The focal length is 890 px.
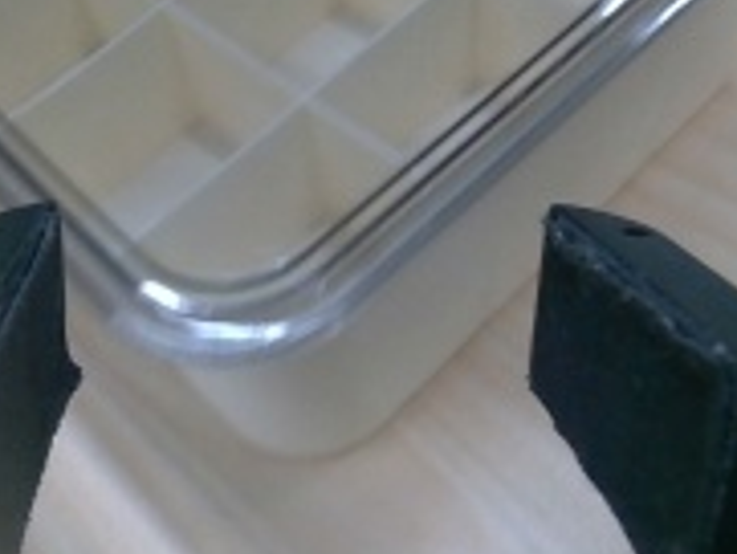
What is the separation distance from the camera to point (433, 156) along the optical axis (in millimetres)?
158

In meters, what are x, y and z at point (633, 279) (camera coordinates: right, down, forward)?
(0.024, 0.000, 0.089)

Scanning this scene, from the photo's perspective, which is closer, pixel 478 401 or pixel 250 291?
pixel 250 291

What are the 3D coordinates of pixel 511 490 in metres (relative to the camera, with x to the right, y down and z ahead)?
(0.031, 0.048, 0.211)

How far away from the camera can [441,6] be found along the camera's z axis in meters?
0.23

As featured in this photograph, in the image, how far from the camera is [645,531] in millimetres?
88

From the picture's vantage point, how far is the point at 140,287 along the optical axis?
0.486ft

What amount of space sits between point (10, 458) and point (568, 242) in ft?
0.20

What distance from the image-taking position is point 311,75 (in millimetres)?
278

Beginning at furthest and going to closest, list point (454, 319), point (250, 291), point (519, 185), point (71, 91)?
point (71, 91) > point (454, 319) > point (519, 185) > point (250, 291)

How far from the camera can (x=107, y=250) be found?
0.15m

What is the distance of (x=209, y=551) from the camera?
20.7 cm

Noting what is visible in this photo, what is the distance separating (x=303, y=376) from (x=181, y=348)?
3.3 centimetres

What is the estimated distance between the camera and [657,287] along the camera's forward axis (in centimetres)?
8.7

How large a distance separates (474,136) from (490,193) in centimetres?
1.7

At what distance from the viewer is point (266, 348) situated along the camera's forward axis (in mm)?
148

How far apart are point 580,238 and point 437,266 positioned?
8.0 cm

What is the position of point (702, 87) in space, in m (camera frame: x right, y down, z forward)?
(0.085, -0.050, 0.243)

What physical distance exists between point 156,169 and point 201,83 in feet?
0.10

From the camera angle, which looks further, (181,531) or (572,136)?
(181,531)

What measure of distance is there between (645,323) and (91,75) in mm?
185

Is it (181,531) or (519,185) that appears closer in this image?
(519,185)

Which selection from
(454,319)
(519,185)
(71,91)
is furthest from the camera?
(71,91)
